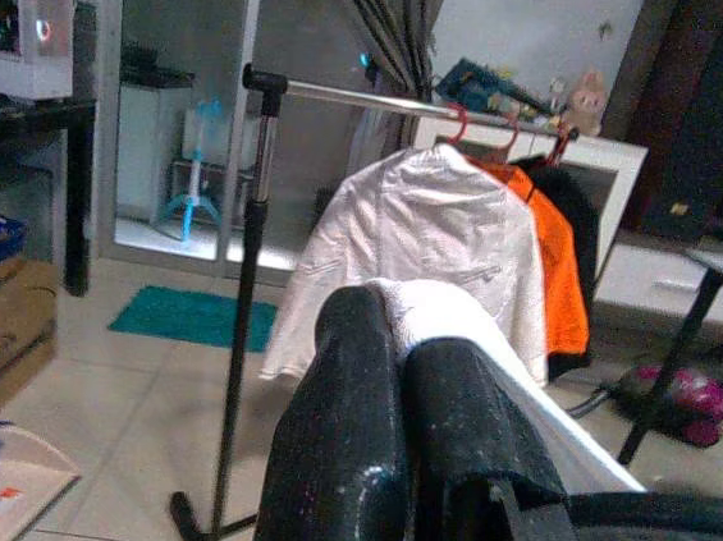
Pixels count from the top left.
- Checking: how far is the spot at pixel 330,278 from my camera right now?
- 930mm.
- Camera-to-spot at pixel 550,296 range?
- 916mm, roughly.
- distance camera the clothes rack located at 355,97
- Around 735mm.
